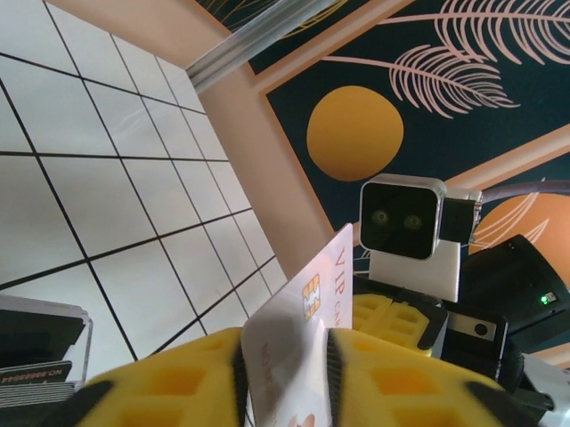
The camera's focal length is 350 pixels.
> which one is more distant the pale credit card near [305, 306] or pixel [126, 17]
Pixel [126, 17].
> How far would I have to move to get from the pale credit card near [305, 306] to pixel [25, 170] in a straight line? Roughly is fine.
About 29 centimetres.
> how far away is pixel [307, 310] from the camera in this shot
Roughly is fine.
About 11 centimetres.
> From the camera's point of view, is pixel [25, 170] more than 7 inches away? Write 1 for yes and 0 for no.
1
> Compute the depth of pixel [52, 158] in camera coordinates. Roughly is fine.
About 31 centimetres.
